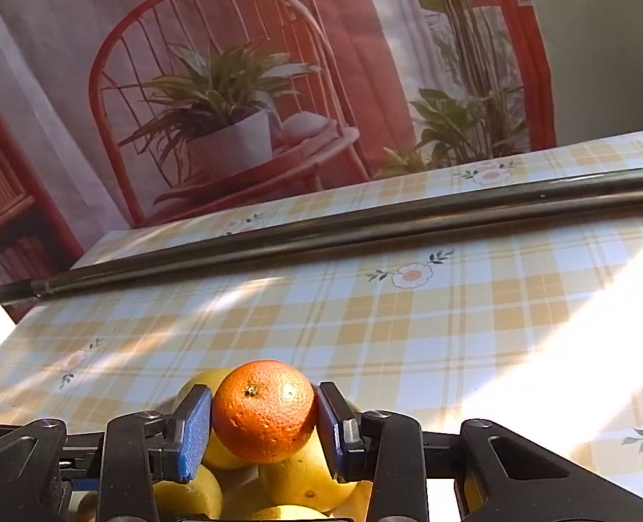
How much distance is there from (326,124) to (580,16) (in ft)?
3.002

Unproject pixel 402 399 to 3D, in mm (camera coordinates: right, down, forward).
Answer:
(47, 77, 248)

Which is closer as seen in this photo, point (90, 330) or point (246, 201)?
point (90, 330)

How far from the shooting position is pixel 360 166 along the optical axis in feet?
2.770

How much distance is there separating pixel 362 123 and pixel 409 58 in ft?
0.517

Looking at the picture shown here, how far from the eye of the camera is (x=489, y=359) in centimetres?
25.0

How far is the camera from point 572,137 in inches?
47.70

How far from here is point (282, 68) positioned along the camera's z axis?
72.1 cm

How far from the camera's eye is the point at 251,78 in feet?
2.323

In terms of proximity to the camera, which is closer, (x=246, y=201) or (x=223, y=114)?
(x=223, y=114)

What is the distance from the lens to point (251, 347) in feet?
1.085

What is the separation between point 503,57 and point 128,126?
2.407 ft

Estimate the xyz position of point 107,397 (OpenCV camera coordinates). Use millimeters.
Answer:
(-170, 110, 330)

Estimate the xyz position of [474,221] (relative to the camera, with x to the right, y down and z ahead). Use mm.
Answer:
(122, -32, 351)

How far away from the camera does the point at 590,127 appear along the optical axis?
119.0 centimetres

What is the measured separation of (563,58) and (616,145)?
0.931m

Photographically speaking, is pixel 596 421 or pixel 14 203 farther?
pixel 14 203

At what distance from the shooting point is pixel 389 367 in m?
0.272

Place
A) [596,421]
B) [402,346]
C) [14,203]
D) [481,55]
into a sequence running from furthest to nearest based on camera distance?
[481,55] > [14,203] > [402,346] > [596,421]

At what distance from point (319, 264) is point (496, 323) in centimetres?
17.3

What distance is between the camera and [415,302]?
315 millimetres

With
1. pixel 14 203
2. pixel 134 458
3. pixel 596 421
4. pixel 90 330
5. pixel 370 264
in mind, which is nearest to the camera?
pixel 134 458

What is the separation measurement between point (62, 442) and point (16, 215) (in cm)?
74.9
